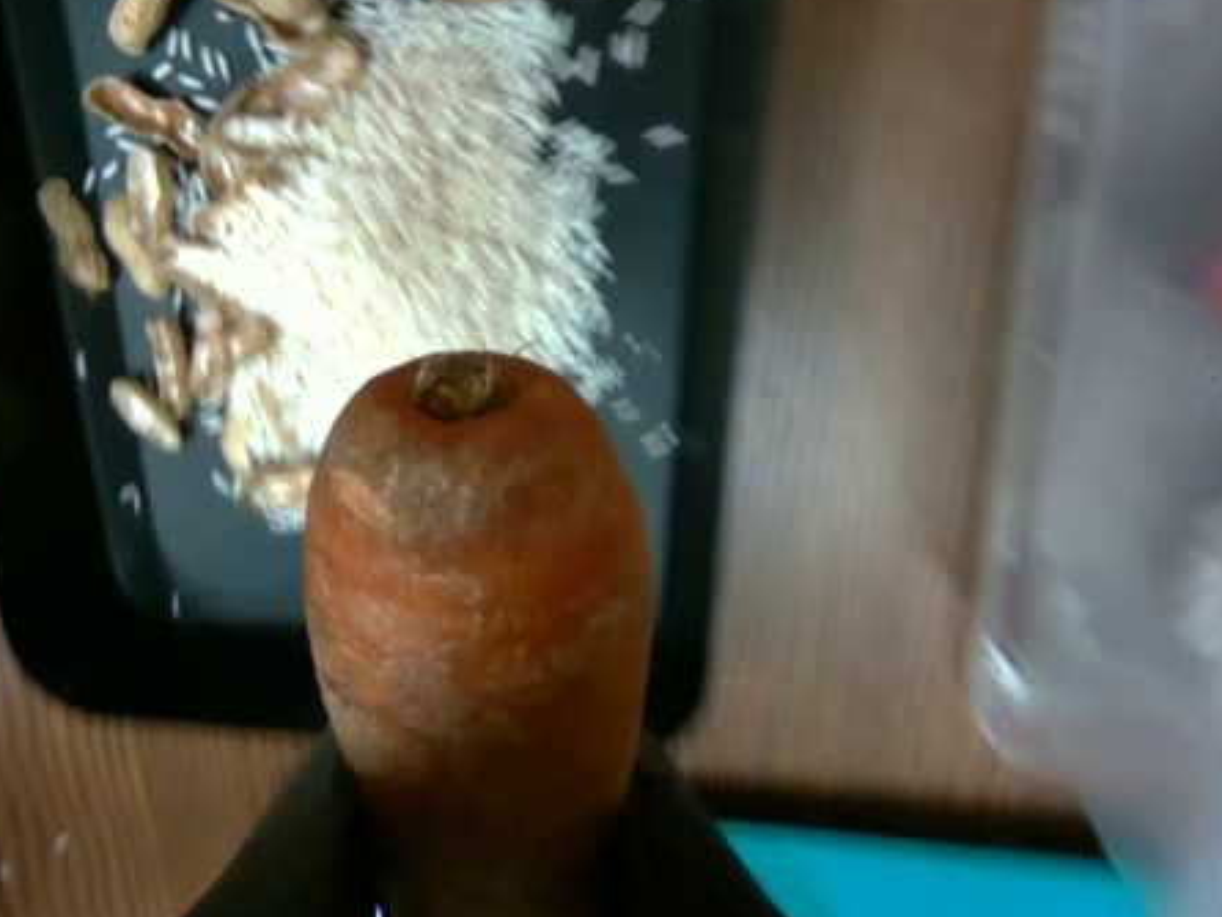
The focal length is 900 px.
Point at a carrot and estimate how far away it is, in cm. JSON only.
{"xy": [476, 550], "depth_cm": 6.6}
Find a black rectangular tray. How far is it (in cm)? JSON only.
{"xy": [146, 580], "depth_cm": 27.6}
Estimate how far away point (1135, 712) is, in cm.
25.2
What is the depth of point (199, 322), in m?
0.24
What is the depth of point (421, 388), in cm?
7.4
